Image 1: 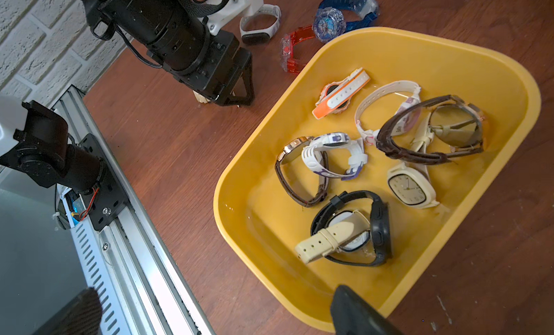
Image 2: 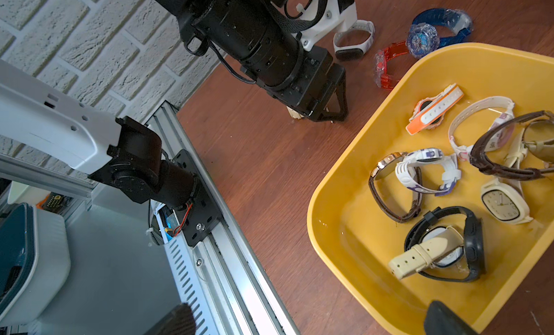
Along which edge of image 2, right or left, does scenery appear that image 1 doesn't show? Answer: Left.
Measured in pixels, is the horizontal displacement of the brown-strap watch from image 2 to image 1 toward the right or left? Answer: Left.
